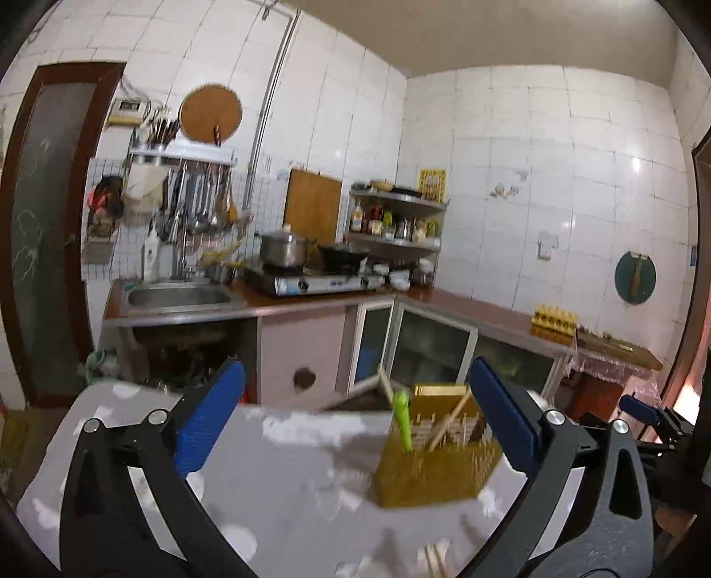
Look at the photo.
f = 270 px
| the yellow-brown utensil holder @ (427,463) distance from lens (millimeters) | 263 |
| Euclidean distance the yellow-brown utensil holder @ (427,463) to the green-handled utensil @ (402,418) (millimeters) | 68 |
| the spot at (489,332) distance from the grey table @ (285,480) (millimeters) | 1269 |
